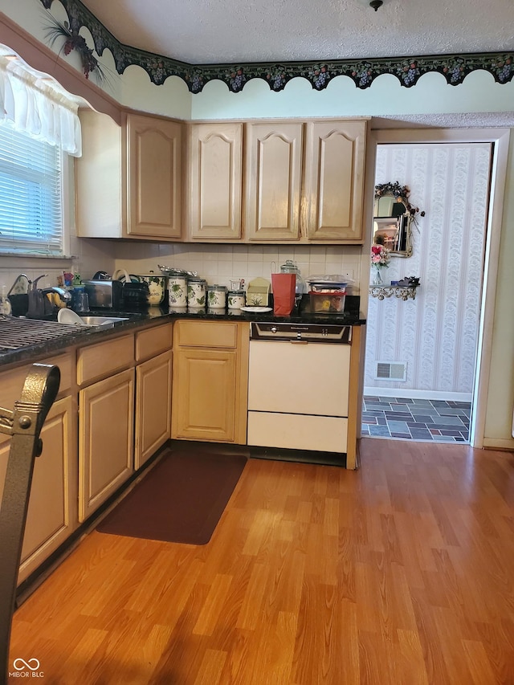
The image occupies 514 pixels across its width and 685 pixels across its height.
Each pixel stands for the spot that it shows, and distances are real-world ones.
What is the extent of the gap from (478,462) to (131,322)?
2.26 m

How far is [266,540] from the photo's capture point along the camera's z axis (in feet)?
7.04

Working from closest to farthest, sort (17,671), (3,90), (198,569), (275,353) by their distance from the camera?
1. (17,671)
2. (198,569)
3. (3,90)
4. (275,353)

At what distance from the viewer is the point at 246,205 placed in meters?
3.22

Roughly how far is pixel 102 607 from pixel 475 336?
4.00 metres

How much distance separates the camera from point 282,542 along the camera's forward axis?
214 centimetres

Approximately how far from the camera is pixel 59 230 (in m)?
3.00

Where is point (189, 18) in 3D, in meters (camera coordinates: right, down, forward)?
(-0.35, -1.68, 2.62)

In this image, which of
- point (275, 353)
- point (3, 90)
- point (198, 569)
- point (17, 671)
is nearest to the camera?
point (17, 671)

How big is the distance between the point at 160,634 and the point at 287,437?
1560mm

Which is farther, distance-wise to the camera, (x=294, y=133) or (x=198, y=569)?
(x=294, y=133)

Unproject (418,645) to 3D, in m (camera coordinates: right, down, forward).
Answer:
(0.50, 0.94, 1.57)

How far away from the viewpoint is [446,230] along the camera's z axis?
4582mm

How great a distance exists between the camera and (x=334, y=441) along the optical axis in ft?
9.73

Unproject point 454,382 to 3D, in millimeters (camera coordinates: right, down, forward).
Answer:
(1849, 375, 4711)

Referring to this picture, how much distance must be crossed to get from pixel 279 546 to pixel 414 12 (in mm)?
2590

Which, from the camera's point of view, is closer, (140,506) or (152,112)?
(140,506)

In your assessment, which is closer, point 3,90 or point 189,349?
point 3,90

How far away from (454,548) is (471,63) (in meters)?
2.68

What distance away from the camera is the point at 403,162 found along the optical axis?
4566 mm

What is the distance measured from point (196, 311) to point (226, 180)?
0.87 metres

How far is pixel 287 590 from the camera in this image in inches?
71.7

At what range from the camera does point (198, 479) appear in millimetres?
2742
